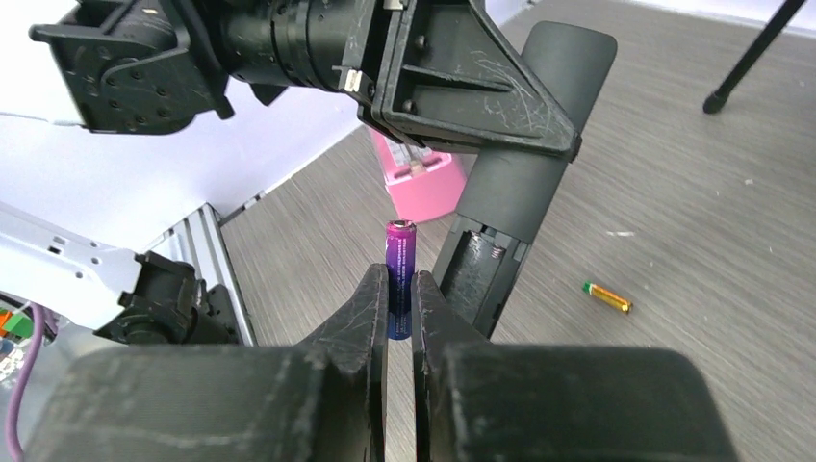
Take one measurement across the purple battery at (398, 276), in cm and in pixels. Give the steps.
Actual size ≈ 4.2 cm
Edge pixels: (396, 339), (401, 221)
Size in the image = √((401 - 396)² + (339 - 221)²) = 118 px
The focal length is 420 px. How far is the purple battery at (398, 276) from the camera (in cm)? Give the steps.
Depth = focal length × actual size / size in the image = 420 × 4.2 / 118 = 14.9 cm
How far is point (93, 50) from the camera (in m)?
0.212
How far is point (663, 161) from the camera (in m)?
0.432
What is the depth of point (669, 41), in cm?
54.0
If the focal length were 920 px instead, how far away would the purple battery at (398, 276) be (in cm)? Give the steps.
Depth = focal length × actual size / size in the image = 920 × 4.2 / 118 = 32.7 cm
